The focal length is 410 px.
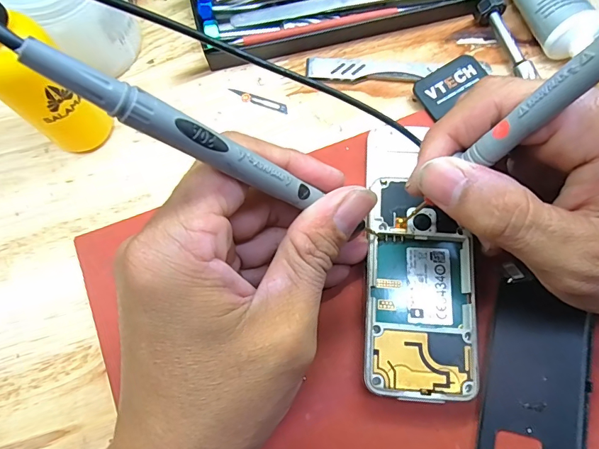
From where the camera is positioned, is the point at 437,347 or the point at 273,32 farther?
the point at 273,32

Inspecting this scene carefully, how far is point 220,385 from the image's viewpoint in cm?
12.2

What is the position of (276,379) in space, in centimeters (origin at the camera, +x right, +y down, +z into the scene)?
(-0.7, 4.9, 12.7)

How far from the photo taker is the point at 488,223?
0.440ft

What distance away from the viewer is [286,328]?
128 mm

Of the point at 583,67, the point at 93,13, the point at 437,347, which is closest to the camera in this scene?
the point at 583,67

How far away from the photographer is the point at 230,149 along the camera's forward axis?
0.12 m

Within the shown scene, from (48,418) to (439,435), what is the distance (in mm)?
180

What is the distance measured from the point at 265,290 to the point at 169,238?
37 mm

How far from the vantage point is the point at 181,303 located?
11.8 cm

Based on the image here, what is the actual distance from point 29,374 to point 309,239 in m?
0.16

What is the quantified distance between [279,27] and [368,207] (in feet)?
0.46

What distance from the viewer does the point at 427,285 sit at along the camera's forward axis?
18.7 centimetres

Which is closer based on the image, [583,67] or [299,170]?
[583,67]

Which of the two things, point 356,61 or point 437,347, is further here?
point 356,61

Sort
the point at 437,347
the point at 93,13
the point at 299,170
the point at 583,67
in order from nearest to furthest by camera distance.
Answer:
the point at 583,67, the point at 299,170, the point at 437,347, the point at 93,13

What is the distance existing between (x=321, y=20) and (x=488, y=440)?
0.760ft

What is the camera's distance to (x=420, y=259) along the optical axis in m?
0.19

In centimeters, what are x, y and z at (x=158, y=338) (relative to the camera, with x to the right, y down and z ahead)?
(-4.2, 3.4, 12.0)

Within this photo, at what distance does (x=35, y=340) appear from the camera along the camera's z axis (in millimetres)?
200

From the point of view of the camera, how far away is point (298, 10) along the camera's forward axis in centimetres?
23.3

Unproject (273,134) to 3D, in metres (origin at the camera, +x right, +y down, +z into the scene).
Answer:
(-0.014, -0.051, 0.228)
